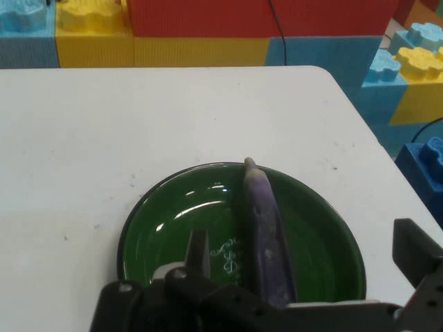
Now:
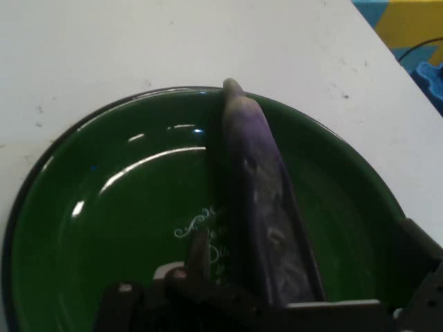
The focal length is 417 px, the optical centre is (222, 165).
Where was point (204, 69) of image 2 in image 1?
[235, 149]
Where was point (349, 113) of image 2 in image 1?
[336, 180]
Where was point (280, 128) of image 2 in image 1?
[281, 189]
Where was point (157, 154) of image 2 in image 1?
[202, 204]
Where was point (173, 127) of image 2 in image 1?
[212, 188]
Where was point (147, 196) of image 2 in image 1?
[195, 230]
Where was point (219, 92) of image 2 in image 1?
[242, 165]
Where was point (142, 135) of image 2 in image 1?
[193, 192]
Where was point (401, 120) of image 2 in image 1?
[375, 186]
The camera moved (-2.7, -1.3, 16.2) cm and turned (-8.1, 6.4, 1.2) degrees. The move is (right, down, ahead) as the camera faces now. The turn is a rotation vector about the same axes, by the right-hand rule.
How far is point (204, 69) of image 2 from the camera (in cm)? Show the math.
In image 1: (235, 149)
Lens distortion: small
With the camera's turn undone = (235, 149) rotated by (8.1, -6.4, -1.2) degrees = (187, 89)
Disparity in y = 89 - 69 = 20 px
Pixels from centre = 89 - 165 = -76 px
Depth = (focal length * move down - pixels from centre * move ahead) / disparity = (417 * (-1.3) - (-76) * 16.2) / 20 = (-542.1 - (-1231.2)) / 20 = 689.1 / 20 = 34.5 cm
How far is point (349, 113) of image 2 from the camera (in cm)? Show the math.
In image 1: (336, 180)
Lens distortion: small
With the camera's turn undone = (336, 180) rotated by (8.1, -6.4, -1.2) degrees = (287, 119)
Disparity in x = 287 - 349 = -62 px
Pixels from centre = 287 - 222 = 65 px
Depth = (focal length * move right - pixels from centre * move ahead) / disparity = (417 * (-2.7) - 65 * 16.2) / (-62) = (-1125.9 - 1053) / (-62) = -2178.9 / (-62) = 35.1 cm
